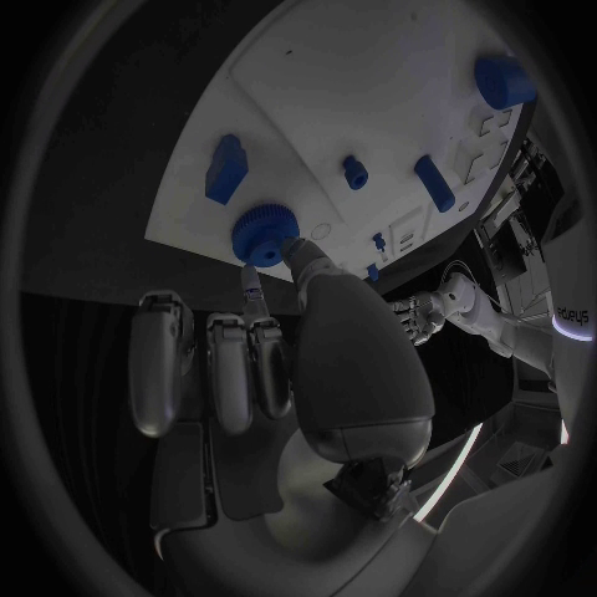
Query: Could you estimate how far pixel (172, 230) is from the camera? No need to be exact. Answer in a sentence.
Result: The camera is 11 cm from pixel (172, 230).
Query: Can you tell how far pixel (333, 203) is from the camera? No need to be exact. Answer in a sentence.
Result: Pixel (333, 203) sits about 12 cm away.
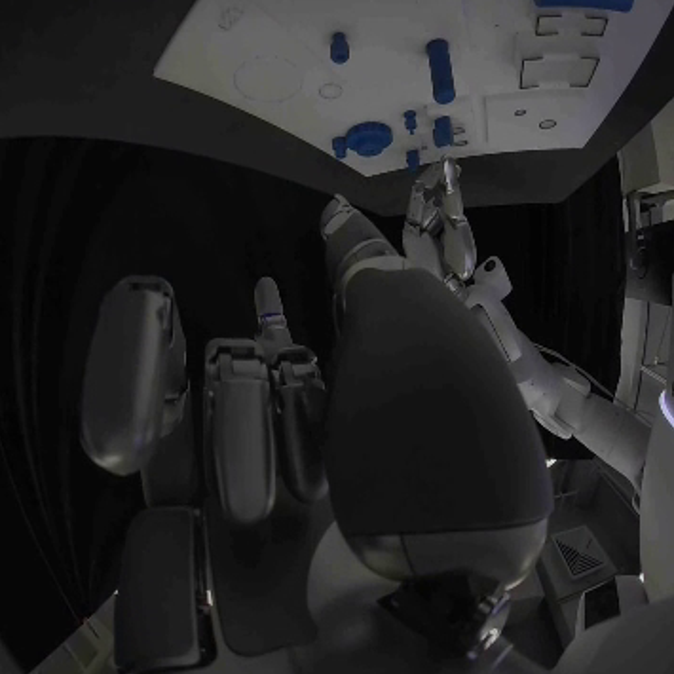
Query: Could you estimate how far pixel (215, 54) is from the camera? No need to be exact. Answer in a sentence.
Result: The camera is 14 cm from pixel (215, 54).
Query: Can you tell how far pixel (542, 230) is from the camera? No need to be exact. Answer in a sentence.
Result: Pixel (542, 230) sits about 105 cm away.
